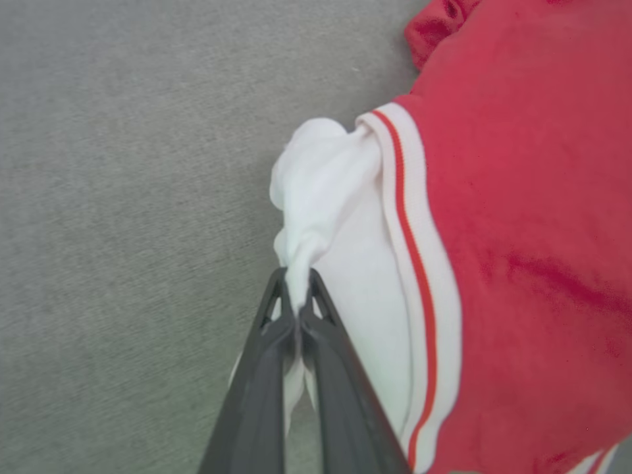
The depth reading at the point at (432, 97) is 14.8cm.
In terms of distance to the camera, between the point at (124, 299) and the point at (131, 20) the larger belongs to the point at (131, 20).
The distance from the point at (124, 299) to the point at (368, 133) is 13.0cm.
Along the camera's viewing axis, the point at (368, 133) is 13.0cm out.
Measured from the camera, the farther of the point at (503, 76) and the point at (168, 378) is the point at (503, 76).
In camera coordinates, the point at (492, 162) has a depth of 14.9cm.
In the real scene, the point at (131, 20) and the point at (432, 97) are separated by 18.8cm, point to point.
